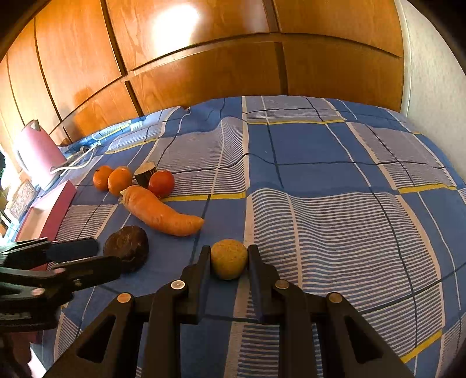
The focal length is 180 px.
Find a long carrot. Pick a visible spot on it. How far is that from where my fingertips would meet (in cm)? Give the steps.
Where the fingertips would meet: pixel (231, 252), depth ≈ 12.9 cm
Long carrot: pixel (139, 200), depth ≈ 15.4 cm
Ahead = object depth − fingertip depth = 15.4 − 12.9 = 2.5 cm
Right of the fingertips ≈ -8.6 cm
Down from the fingertips ≈ -3.9 cm
Total distance = √(ahead² + right² + down²) = √(2.5² + (-8.6)² + (-3.9)²) = 9.8 cm
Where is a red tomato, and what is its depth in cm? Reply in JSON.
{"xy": [162, 180], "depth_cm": 17.7}
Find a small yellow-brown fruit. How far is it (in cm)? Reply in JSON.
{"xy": [229, 253], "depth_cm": 10.6}
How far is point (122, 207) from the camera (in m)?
0.193
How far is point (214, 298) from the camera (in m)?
0.103
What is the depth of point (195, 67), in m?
0.326
